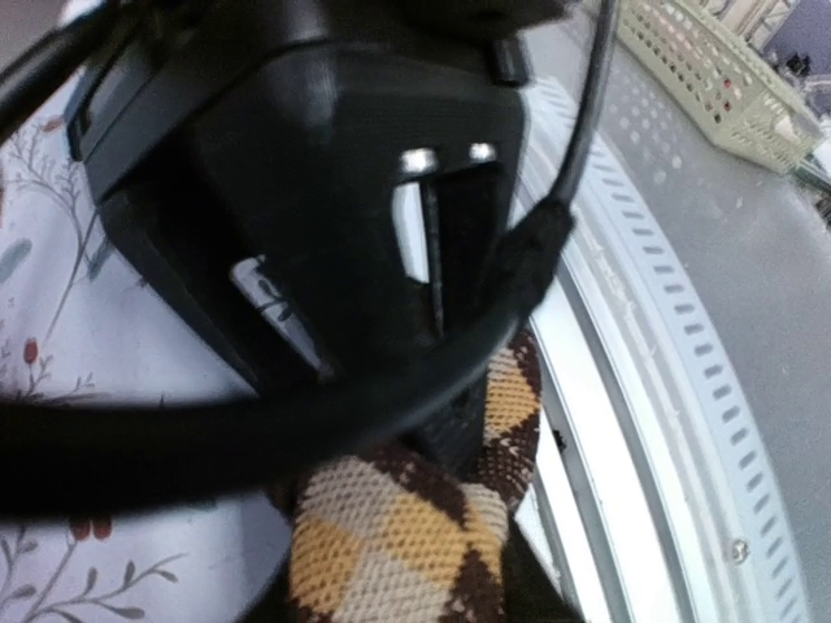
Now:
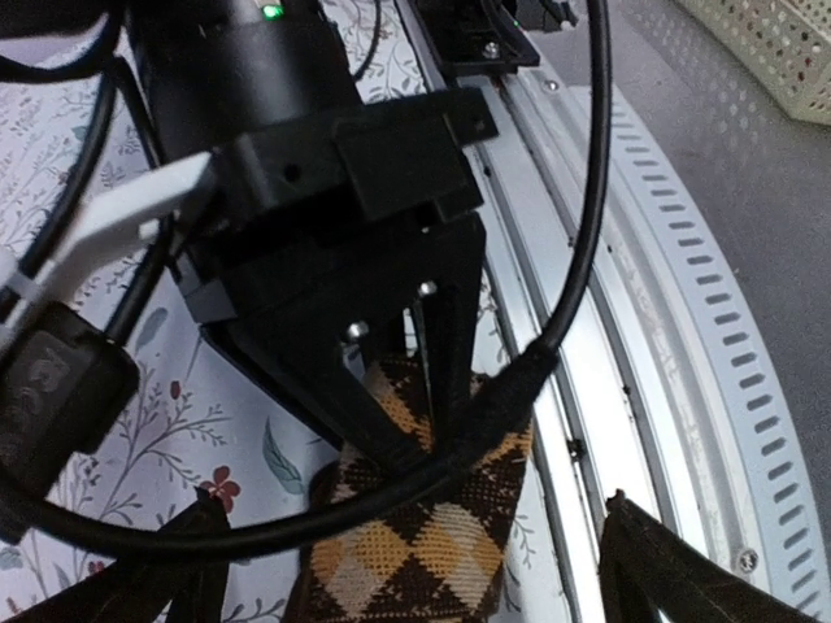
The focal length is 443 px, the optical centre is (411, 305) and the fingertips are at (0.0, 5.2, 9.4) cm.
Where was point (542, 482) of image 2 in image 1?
[533, 485]
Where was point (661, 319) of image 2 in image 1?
[630, 302]
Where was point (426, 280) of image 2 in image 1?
[483, 141]
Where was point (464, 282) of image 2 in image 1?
[510, 169]
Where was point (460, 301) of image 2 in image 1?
[502, 191]
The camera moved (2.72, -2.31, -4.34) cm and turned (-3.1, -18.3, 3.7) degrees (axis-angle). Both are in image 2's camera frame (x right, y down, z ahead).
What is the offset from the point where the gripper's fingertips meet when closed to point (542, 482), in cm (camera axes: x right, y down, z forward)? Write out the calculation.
In image 1: (533, 485)
Lens distortion: large, but it mostly cancels out here
Without the rotation = (533, 485) rotated by (3.1, 18.3, -3.7) degrees = (715, 470)
Disparity in x = 715 − 542 = 173 px
Pixels from centre = 715 − 411 = 304 px
Depth = (focal length × move right − pixels from centre × move ahead) ÷ disparity = (443 × 2.72 − 304 × (-4.34)) ÷ 173 = (1204.96 − (-1319.36)) ÷ 173 = 2524.32 ÷ 173 = 14.6 cm
Right of the camera ≈ 4.7 cm
Down from the camera ≈ 6.4 cm
Offset = (right, down, depth) − fingertips = (4.7, 6.4, 14.6) − (0.0, 5.2, 9.4) = (4.7, 1.2, 5.2) cm
Between the fingers? no
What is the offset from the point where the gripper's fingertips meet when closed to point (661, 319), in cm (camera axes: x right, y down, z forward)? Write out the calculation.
In image 1: (630, 302)
Lens distortion: large, but it mostly cancels out here
Without the rotation = (630, 302) rotated by (3.1, 18.3, -3.7) degrees = (847, 251)
Disparity in x = 847 − 661 = 186 px
Pixels from centre = 847 − 411 = 436 px
Depth = (focal length × move right − pixels from centre × move ahead) ÷ disparity = (443 × 2.72 − 436 × (-4.34)) ÷ 186 = (1204.96 − (-1892.24)) ÷ 186 = 3097.2 ÷ 186 = 16.7 cm
Right of the camera ≈ 10.6 cm
Down from the camera ≈ 0.6 cm
Offset = (right, down, depth) − fingertips = (10.6, 0.6, 16.7) − (0.0, 5.2, 9.4) = (10.6, -4.6, 7.3) cm
Between the fingers? no
